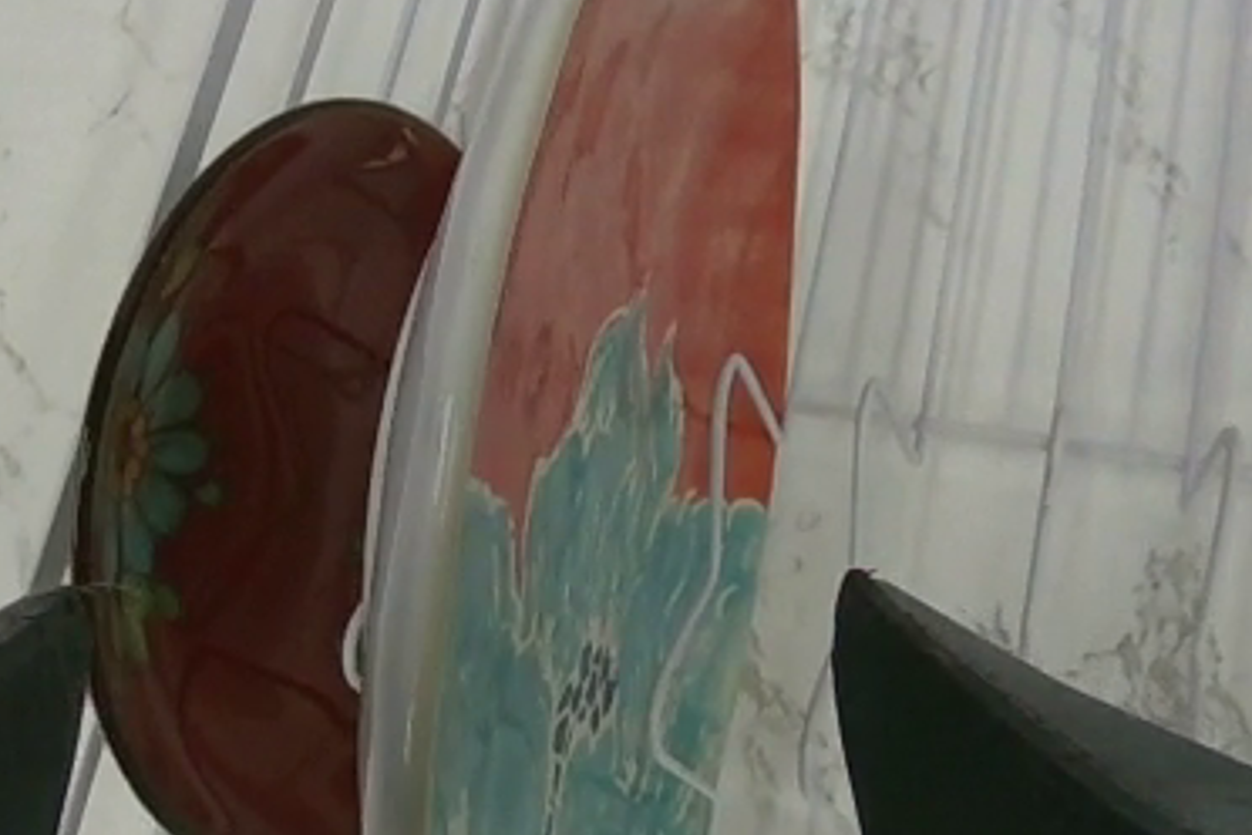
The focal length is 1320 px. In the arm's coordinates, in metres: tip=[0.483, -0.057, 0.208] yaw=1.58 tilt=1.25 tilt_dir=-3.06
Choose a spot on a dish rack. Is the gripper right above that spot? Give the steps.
Dish rack: at (1125, 149)
Where the gripper would land: (455, 619)
Error right in the picture ~ 0.142 m
Error up in the picture ~ 0.164 m
Picture right, in the arm's axes = (cos(yaw), sin(yaw)) = (cos(1.58), sin(1.58)) = (-0.009, 1.000)
Picture up, in the arm's axes = (-sin(yaw), cos(yaw)) = (-1.000, -0.009)
Move = error right * picture right + error up * picture up = 0.142 * (-0.009, 1.000) + 0.164 * (-1.000, -0.009) = (-0.165, 0.141) m
Target = tip + move = (0.483, -0.057) + (-0.165, 0.141) = (0.318, 0.084) m
Distance to move = sqrt((-0.165)**2 + 0.141**2) = 0.217 m
Lined up (within 0.02 m)? 0.217 >= 0.02, so no
